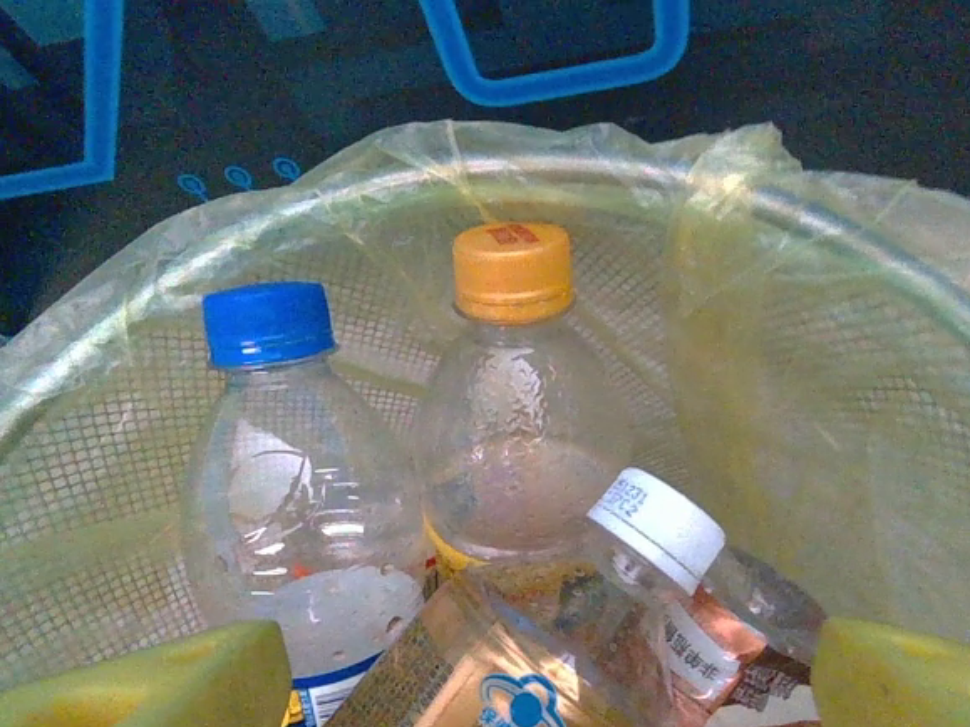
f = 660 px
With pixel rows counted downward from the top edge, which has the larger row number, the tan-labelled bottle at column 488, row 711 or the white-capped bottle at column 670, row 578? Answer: the tan-labelled bottle
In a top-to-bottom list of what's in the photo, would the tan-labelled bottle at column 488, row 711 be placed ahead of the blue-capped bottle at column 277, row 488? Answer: no
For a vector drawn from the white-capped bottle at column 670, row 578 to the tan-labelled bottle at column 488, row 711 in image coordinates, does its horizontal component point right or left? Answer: left
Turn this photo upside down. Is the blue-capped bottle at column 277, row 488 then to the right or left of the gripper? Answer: right
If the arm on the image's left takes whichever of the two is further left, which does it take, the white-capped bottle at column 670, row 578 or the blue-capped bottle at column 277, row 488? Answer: the blue-capped bottle
